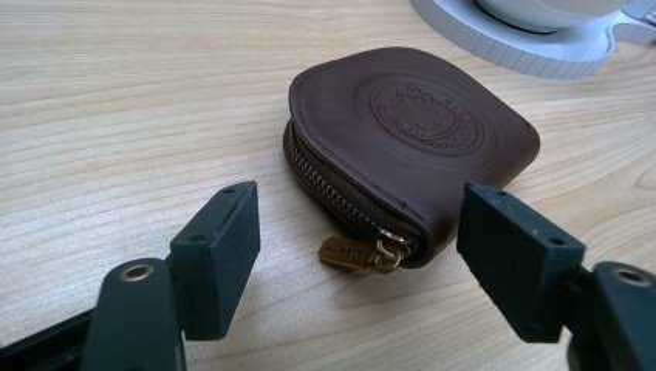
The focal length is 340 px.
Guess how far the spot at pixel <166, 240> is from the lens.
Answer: Roughly 115 mm
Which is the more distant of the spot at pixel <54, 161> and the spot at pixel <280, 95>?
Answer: The spot at pixel <280, 95>
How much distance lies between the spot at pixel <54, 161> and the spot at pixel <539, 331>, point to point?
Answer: Roughly 161 mm
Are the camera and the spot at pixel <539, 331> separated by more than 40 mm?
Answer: Yes
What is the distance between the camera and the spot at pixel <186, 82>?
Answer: Roughly 163 mm
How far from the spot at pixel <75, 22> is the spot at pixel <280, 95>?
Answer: Roughly 115 mm
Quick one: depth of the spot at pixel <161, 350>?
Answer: Roughly 47 mm
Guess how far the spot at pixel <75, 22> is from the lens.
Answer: Roughly 173 mm
